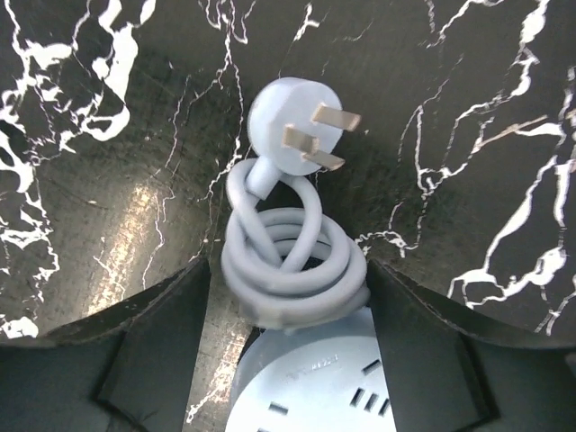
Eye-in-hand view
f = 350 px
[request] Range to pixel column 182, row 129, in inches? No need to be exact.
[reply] I'd estimate 6 in.
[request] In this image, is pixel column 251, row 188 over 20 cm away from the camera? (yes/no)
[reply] No.
